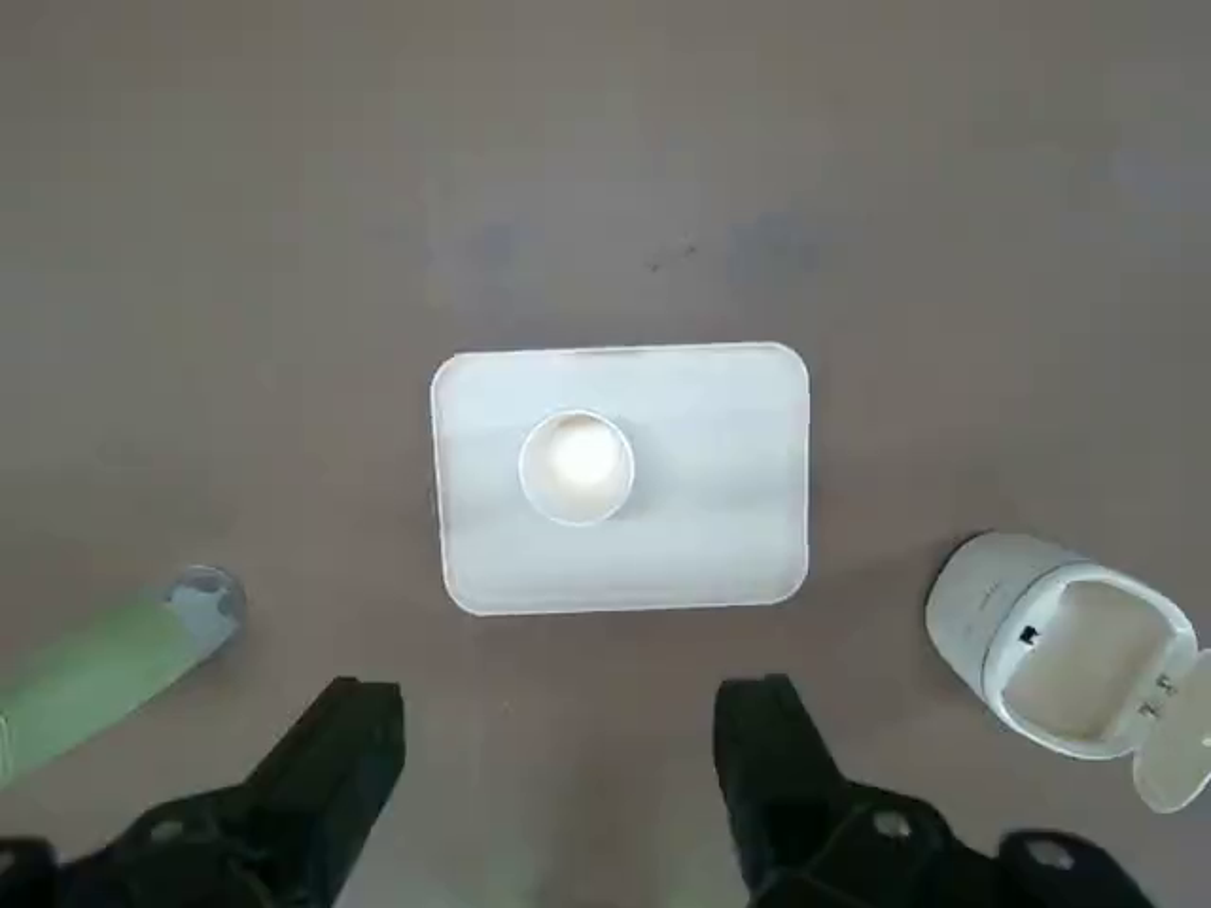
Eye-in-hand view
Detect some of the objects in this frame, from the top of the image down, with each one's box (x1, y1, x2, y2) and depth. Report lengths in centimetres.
white rectangular tray: [431, 342, 810, 615], 60.7 cm
small white cup: [518, 410, 634, 526], 60.1 cm
white container with lid: [927, 533, 1211, 813], 52.9 cm
green bottle: [0, 566, 246, 789], 46.2 cm

